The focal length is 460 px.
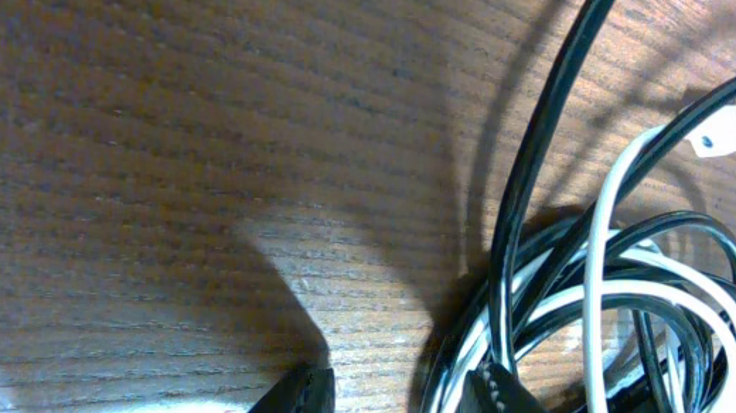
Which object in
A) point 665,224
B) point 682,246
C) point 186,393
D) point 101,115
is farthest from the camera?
point 682,246

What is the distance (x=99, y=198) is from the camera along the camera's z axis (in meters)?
0.07

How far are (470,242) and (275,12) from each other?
0.06m

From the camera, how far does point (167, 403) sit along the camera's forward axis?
84mm

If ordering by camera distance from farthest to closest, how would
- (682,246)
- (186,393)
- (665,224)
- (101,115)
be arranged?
1. (682,246)
2. (665,224)
3. (186,393)
4. (101,115)

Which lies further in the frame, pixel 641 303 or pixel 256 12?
pixel 641 303

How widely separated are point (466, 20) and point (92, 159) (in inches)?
2.43

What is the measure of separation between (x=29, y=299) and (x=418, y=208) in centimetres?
6.4

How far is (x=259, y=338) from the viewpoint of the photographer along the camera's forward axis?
8.7 centimetres

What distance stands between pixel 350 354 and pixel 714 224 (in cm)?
10.6

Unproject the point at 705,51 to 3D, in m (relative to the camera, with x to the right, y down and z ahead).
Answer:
(0.084, -0.039, 0.110)

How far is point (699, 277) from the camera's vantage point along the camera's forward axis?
11.6cm

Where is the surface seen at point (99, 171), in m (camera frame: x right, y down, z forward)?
(-0.037, -0.005, 0.066)

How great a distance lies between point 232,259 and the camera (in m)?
0.08

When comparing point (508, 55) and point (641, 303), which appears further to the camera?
point (641, 303)

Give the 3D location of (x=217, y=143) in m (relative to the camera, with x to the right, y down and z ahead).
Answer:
(-0.022, -0.009, 0.070)

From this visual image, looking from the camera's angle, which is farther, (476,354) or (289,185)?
(476,354)

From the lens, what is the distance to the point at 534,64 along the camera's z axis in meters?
0.09

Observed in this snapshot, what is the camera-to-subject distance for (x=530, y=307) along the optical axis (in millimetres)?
100

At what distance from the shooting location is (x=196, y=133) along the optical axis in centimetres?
6.9

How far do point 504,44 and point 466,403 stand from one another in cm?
7.4

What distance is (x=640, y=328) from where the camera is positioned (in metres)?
0.12
